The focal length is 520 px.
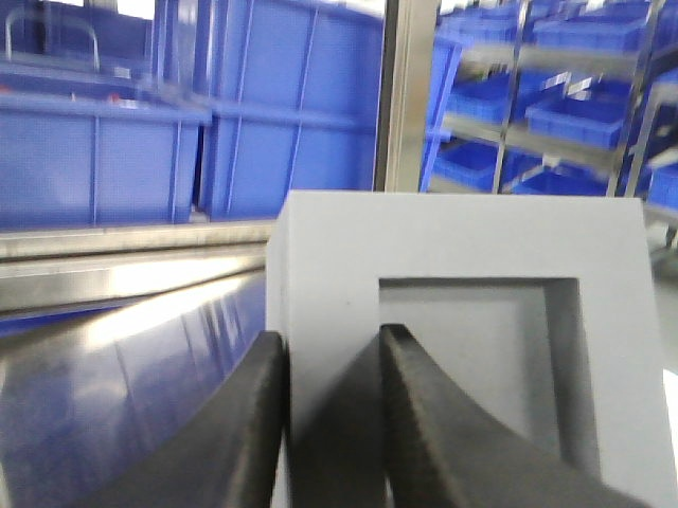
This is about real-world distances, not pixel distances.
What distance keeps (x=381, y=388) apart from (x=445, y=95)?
895mm

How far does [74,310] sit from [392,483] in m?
0.59

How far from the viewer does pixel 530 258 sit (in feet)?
0.42

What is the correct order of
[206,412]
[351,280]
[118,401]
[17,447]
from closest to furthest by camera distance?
[206,412] < [351,280] < [17,447] < [118,401]

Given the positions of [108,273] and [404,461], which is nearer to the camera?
[404,461]

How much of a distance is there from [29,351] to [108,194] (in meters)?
0.21

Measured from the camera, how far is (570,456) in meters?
0.13

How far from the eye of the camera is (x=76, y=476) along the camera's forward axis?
15.41 inches

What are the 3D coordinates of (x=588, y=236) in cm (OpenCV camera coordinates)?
(6.6, 0.1, 13.3)

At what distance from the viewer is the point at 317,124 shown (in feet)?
2.59

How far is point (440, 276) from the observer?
12.5 cm

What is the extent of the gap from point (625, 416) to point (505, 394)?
2.8 cm

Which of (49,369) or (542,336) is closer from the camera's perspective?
(542,336)

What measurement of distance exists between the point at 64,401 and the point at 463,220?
0.46 metres

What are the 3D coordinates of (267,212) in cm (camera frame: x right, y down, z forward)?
(-9.3, -3.0, 81.4)

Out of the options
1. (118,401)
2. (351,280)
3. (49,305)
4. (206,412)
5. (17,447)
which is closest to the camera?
(206,412)

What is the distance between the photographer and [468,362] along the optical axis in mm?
134

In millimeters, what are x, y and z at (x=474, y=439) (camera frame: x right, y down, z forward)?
(20, 29, 73)

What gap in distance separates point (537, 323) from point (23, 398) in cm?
48.1

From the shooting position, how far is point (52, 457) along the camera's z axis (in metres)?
0.41

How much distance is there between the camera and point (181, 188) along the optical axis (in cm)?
71.8

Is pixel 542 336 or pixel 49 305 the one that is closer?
pixel 542 336

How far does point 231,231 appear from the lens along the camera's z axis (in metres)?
0.73
